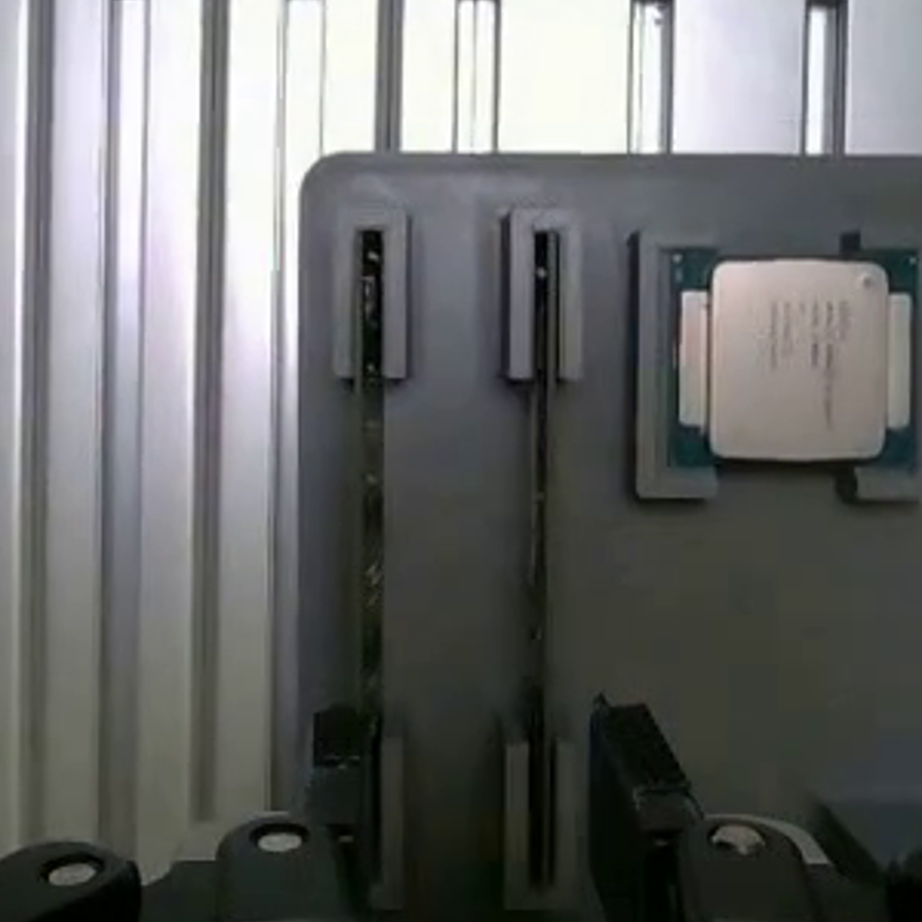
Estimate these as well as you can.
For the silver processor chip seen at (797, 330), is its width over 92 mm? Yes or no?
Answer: no
